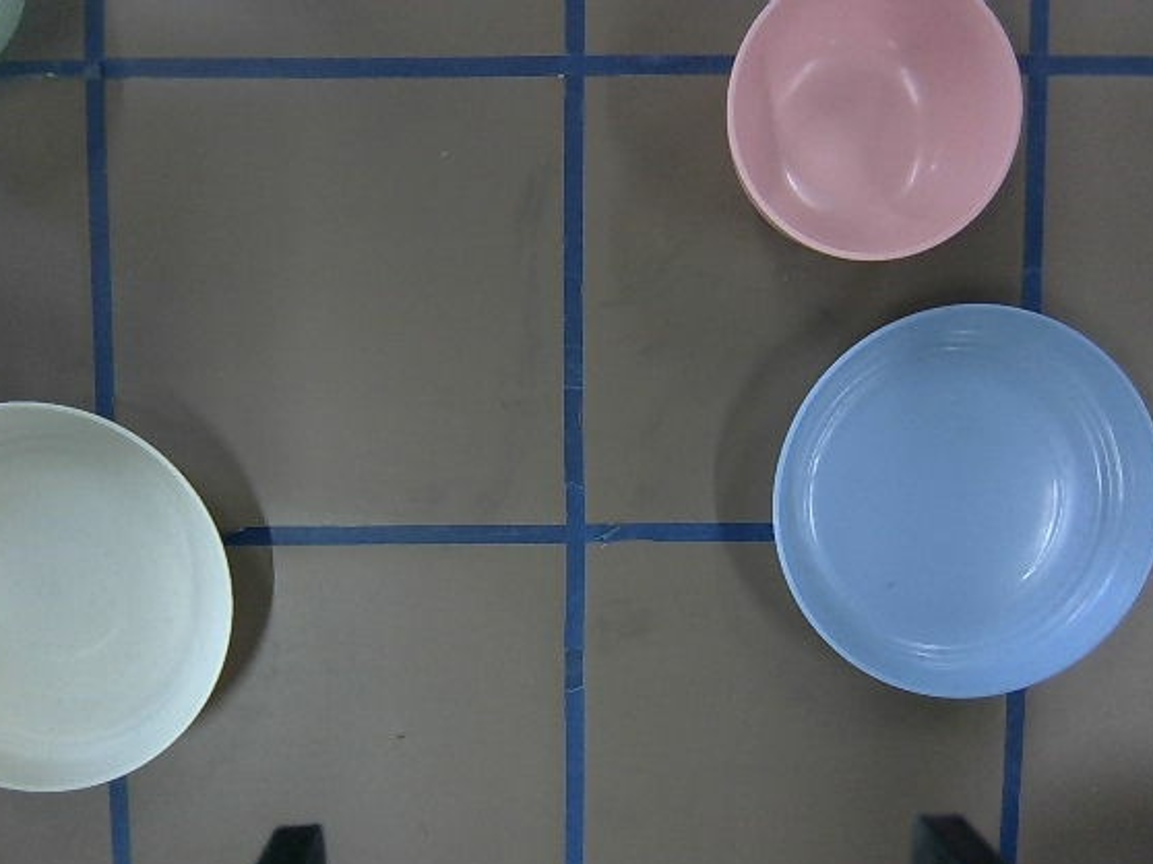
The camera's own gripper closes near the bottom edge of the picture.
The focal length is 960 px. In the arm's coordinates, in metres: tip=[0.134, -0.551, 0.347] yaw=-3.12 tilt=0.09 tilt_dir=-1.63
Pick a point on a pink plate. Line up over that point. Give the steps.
Pink plate: at (875, 112)
Spot straight below the gripper: (562, 588)
Offset right in the image ≈ 0.163 m
Offset up in the image ≈ 0.241 m
Image right, in the arm's axes = (cos(yaw), sin(yaw)) = (cos(-3.12), sin(-3.12)) = (-1.000, -0.022)
Image up, in the arm's axes = (-sin(yaw), cos(yaw)) = (0.022, -1.000)
Move = offset right × image right + offset up × image up = 0.163 × (-1.000, -0.022) + 0.241 × (0.022, -1.000) = (-0.158, -0.245) m
Target = tip + move = (0.134, -0.551) + (-0.158, -0.245) = (-0.024, -0.796) m
Distance to move = √((-0.158)² + (-0.245)²) = 0.292 m
Lined up before the move (within 0.02 m)? 0.292 ≥ 0.02, so no
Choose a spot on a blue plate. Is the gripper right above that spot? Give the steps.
Blue plate: at (972, 507)
Spot straight below the gripper: (562, 588)
Offset right in the image ≈ 0.218 m
Offset up in the image ≈ 0.039 m
Image right, in the arm's axes = (cos(yaw), sin(yaw)) = (cos(-3.12), sin(-3.12)) = (-1.000, -0.022)
Image up, in the arm's axes = (-sin(yaw), cos(yaw)) = (0.022, -1.000)
Move = offset right × image right + offset up × image up = 0.218 × (-1.000, -0.022) + 0.039 × (0.022, -1.000) = (-0.217, -0.044) m
Target = tip + move = (0.134, -0.551) + (-0.217, -0.044) = (-0.083, -0.595) m
Distance to move = √((-0.217)² + (-0.044)²) = 0.221 m
Lined up (within 0.02 m)? 0.221 ≥ 0.02, so no
